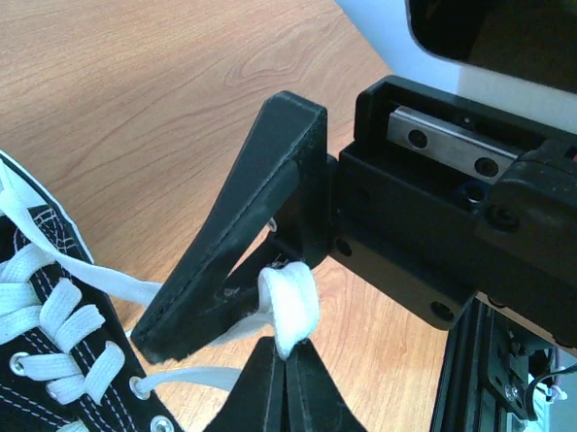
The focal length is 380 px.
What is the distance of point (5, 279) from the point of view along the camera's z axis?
0.442 feet

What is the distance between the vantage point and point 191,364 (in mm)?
209

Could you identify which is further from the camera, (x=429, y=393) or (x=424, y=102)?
(x=429, y=393)

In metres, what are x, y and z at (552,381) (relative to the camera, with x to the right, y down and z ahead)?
(0.309, 0.194, 0.441)

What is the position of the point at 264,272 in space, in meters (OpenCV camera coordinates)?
(-0.007, 0.016, 0.104)

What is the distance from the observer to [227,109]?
1.044 ft

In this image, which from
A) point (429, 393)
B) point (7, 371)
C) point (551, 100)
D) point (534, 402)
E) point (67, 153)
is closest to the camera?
point (551, 100)

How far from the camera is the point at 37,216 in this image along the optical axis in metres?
0.156

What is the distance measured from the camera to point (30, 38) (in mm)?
235

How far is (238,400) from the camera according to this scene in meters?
0.063

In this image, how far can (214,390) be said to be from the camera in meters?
0.211

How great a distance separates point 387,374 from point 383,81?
25.5cm

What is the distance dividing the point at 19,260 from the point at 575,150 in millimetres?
175

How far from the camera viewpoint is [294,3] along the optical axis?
47.5cm

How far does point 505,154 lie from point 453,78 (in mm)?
585

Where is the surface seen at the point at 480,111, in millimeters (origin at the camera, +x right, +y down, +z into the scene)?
(50, -27, 99)

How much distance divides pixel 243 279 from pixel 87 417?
7.5 cm

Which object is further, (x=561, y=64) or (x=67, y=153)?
(x=67, y=153)

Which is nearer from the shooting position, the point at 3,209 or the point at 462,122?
the point at 462,122

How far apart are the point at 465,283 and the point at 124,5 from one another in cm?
31.8

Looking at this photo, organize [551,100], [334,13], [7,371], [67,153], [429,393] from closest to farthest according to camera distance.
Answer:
[551,100] < [7,371] < [67,153] < [429,393] < [334,13]

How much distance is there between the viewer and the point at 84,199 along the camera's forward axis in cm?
21.3

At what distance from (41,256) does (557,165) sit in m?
0.166
